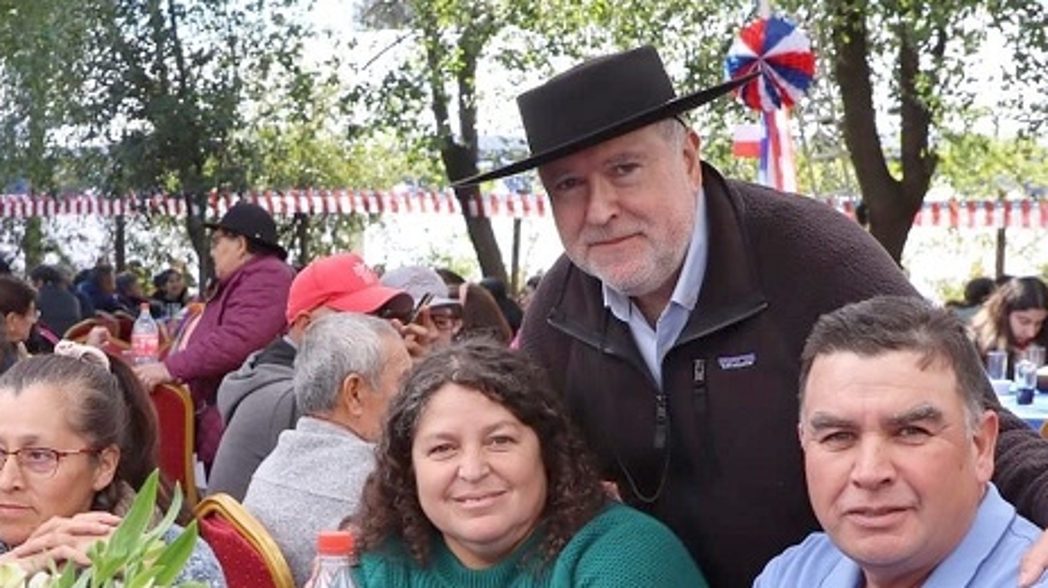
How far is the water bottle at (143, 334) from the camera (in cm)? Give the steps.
Opposite edges: (147, 303), (143, 364)
True span: about 37.8 cm
Apparent span = sqrt((147 - 143)^2 + (364 - 303)^2) = 61 px
Focal length: about 1740 px
Distance = focal length * true span / apparent span = 1740 * 37.8 / 61 = 1078.2 cm
